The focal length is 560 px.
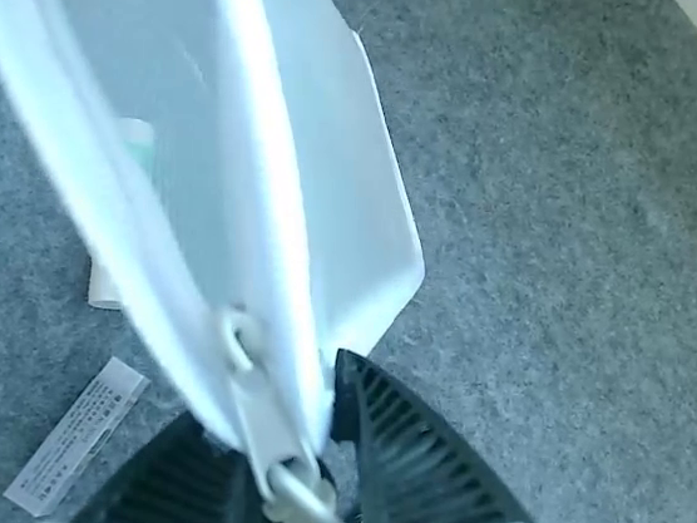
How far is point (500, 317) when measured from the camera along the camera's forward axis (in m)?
0.283

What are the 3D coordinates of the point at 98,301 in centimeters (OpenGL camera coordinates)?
(-10.1, -1.6, -22.9)

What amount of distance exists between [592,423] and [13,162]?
0.968 feet

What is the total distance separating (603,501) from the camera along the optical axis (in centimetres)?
27.0

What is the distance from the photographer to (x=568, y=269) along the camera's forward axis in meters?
0.300

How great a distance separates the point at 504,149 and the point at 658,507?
19.6cm

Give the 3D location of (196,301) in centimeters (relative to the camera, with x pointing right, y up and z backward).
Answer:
(-2.7, -0.7, -10.0)

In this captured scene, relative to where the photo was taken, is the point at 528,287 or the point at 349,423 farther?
the point at 528,287

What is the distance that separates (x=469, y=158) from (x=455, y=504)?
0.798ft

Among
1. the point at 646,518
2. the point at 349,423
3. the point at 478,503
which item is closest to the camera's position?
the point at 478,503

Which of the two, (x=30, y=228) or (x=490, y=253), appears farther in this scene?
(x=490, y=253)

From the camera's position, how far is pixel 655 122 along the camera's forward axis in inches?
13.45

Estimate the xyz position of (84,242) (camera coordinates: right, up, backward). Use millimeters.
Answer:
(-114, 8, -245)

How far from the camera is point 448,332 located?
274mm

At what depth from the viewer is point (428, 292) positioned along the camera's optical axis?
0.277 metres

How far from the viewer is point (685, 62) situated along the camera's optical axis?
1.186 ft

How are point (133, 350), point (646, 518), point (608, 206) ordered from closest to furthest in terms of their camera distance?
1. point (133, 350)
2. point (646, 518)
3. point (608, 206)

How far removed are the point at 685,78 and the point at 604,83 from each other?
0.202ft

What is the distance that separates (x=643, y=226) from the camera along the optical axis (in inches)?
12.56

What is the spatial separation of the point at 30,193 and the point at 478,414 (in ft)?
0.734

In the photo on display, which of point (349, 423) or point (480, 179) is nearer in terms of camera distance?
point (349, 423)

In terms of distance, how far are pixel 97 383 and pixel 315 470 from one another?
150mm

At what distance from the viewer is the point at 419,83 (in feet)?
1.012
